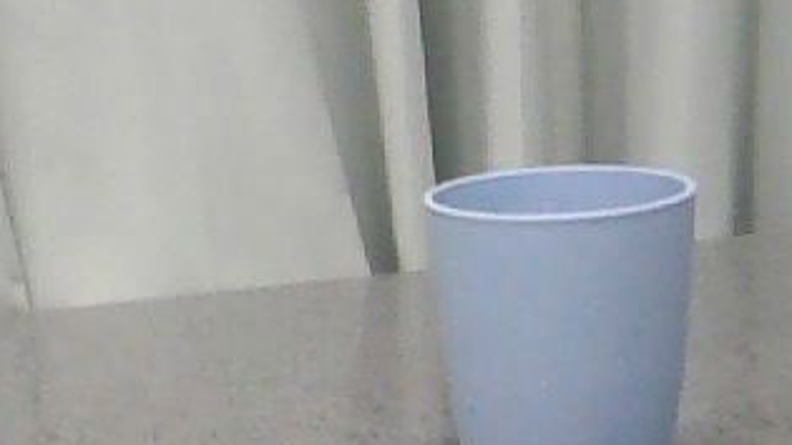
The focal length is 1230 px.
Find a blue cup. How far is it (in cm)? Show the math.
Pixel: (561, 262)
Edge pixels: (446, 355), (682, 355)
Size in the image = 682 − 446 = 236 px
Physical size ≈ 6.7 cm
Depth = focal length × physical size / size in the image = 1230 × 6.7 / 236 = 34.9 cm
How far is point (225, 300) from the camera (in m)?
0.684
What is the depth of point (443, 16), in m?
0.712
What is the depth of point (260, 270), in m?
0.704
